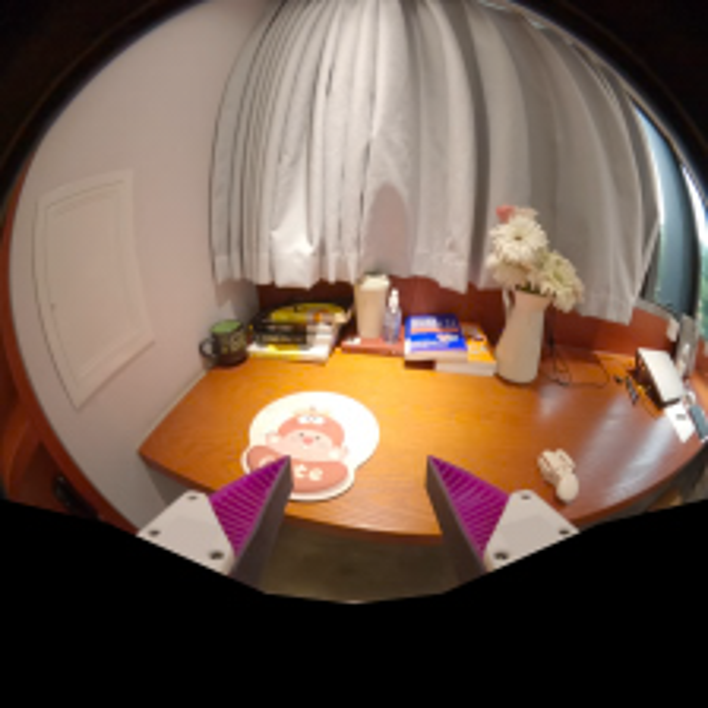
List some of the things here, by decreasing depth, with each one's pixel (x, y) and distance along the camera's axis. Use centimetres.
blue book: [437, 336]; 65.6 cm
clear plastic bottle: [393, 311]; 64.7 cm
beige cup: [371, 292]; 64.0 cm
dark green mug: [225, 346]; 61.3 cm
yellow book: [482, 358]; 59.6 cm
white flower vase: [519, 342]; 54.2 cm
white flower: [510, 276]; 46.9 cm
pink cartoon mouse pad: [323, 437]; 45.2 cm
white flower: [554, 276]; 41.4 cm
white flower: [516, 241]; 41.2 cm

